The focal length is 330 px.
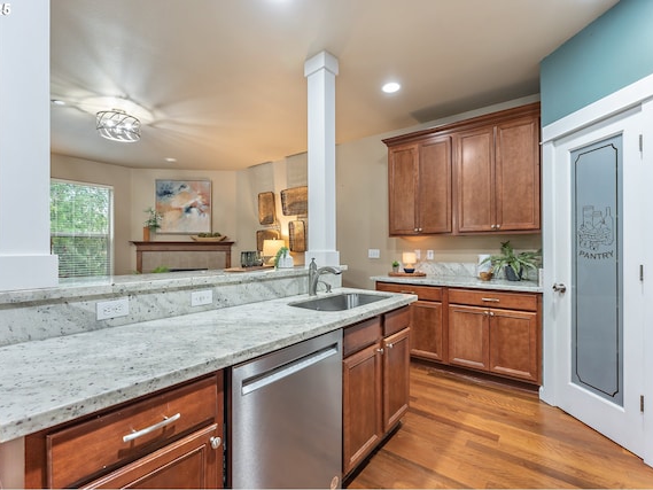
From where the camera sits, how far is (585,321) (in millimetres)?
2278

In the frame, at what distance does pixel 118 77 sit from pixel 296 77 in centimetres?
154

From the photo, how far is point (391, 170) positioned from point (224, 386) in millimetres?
3197

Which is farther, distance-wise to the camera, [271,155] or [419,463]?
[271,155]

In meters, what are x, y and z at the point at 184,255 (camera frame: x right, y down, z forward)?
(-2.62, 0.19, 6.04)

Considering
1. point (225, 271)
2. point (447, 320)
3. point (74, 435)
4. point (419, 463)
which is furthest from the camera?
point (447, 320)

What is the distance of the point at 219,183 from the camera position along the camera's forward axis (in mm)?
6405

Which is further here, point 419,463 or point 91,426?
point 419,463

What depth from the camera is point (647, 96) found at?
184 cm

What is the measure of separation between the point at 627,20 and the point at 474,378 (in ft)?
9.19

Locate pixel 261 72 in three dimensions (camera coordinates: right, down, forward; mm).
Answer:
(-562, -1476, 2825)

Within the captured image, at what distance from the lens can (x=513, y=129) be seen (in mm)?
2941

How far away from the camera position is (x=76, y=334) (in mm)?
1308

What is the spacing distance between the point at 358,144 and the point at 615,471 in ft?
13.0

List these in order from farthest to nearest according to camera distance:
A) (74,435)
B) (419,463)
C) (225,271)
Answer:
(225,271), (419,463), (74,435)

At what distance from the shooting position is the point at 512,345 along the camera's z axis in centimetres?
275

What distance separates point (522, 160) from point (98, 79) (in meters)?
3.77

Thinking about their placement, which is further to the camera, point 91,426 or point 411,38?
point 411,38

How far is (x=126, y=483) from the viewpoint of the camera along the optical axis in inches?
33.1

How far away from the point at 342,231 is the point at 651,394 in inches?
136

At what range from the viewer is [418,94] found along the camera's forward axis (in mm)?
3225

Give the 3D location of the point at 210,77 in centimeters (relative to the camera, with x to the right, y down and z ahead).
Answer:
(-103, -148, 291)

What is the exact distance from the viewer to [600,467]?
1.82 metres
